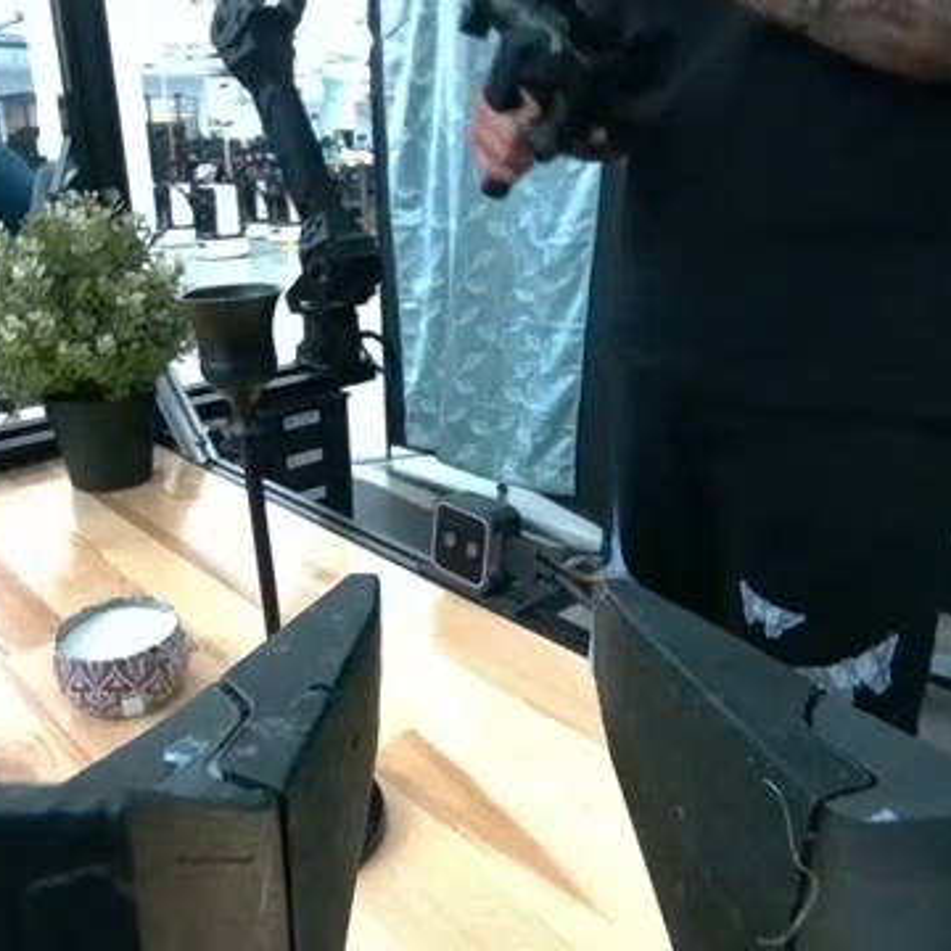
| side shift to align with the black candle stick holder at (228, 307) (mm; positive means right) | -66 |
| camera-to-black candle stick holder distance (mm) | 255 |
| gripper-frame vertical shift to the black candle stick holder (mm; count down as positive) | -17 |
